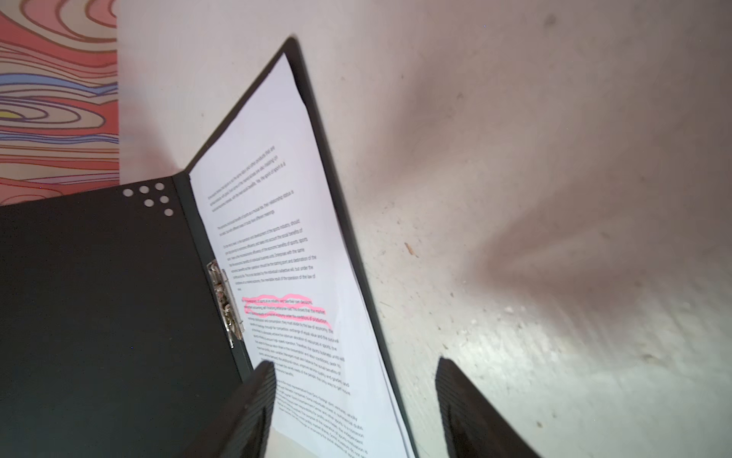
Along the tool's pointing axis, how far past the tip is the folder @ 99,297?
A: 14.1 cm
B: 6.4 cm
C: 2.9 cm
A: 14.1 cm
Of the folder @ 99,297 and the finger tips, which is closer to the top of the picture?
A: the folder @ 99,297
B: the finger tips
A: the folder @ 99,297
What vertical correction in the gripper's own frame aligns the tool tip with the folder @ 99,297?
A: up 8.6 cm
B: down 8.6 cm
B: down 8.6 cm
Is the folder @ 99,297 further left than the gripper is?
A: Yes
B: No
A: Yes
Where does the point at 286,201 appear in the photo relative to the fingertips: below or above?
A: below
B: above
B: above
